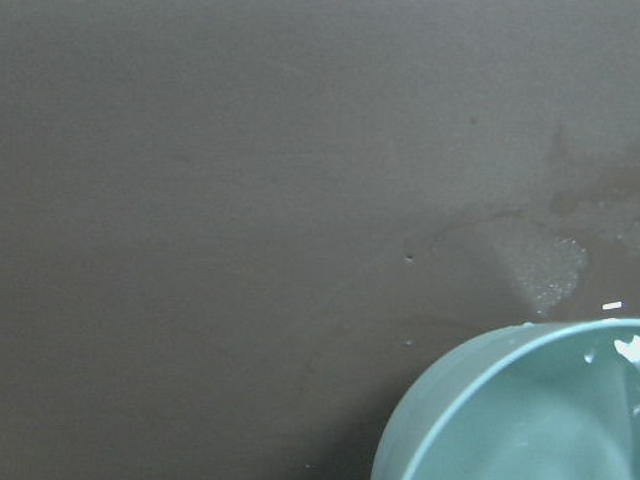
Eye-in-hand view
### Work out how far pixel <81, 347> is from the camera's viewpoint.
The depth is 18.3cm.

### Compute the depth of pixel <256, 350> in camera coordinates.
Approximately 19.1cm.

### What's the camera depth reading for pixel <414, 79>?
Its depth is about 18.6cm.

